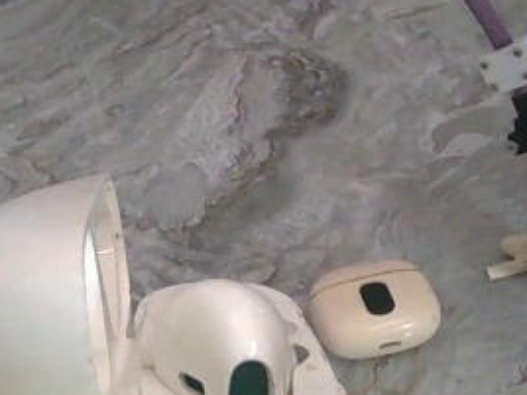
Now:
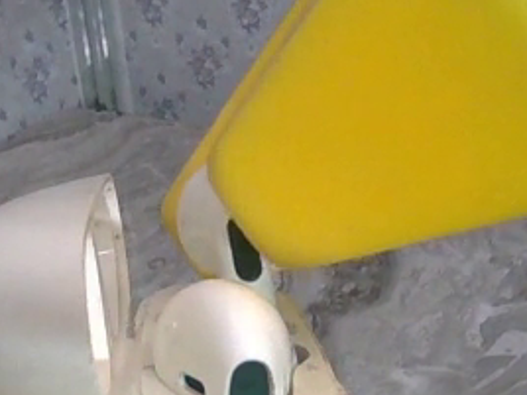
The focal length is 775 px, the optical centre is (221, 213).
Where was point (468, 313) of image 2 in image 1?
[421, 122]
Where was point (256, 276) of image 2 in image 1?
moved
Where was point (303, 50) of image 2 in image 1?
moved
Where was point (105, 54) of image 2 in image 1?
out of view
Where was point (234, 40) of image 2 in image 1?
out of view
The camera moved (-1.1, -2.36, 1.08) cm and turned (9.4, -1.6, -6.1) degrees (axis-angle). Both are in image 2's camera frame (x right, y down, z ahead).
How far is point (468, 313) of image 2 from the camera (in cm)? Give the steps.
Match in image 1: (421, 122)
Lens distortion: small
Without the rotation = (421, 122) rotated by (-9.4, 1.6, 6.1) degrees = (445, 272)
Disparity in y = 272 − 313 = -41 px
Pixels from centre = 272 − 213 = 59 px
Depth = (focal length × move down − pixels from centre × move ahead) ÷ disparity = (775 × (-2.36) − 59 × 1.08) ÷ (-41) = (-1829 − 63.72) ÷ (-41) = -1892.72 ÷ (-41) = 46.2 cm
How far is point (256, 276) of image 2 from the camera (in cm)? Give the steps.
Match in image 1: it moved, so can't triangulate
Estimated depth ≈ 9.2 cm
